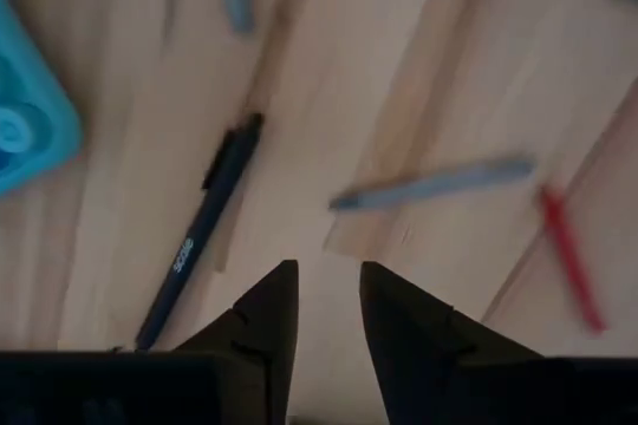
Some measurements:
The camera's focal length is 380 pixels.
> In the camera image, the black pen seen at (242, 137) is present on which side of the blue calculator: right or left?
A. left
B. right
B
> To move the view from the blue calculator over to the grey pen seen at (500, 171), should the camera pan left or right?
A. left
B. right
B
> Would shifting the black pen seen at (242, 137) to the left, in the camera's view, reduce its clearance from the grey pen seen at (500, 171)?
A. no
B. yes
A
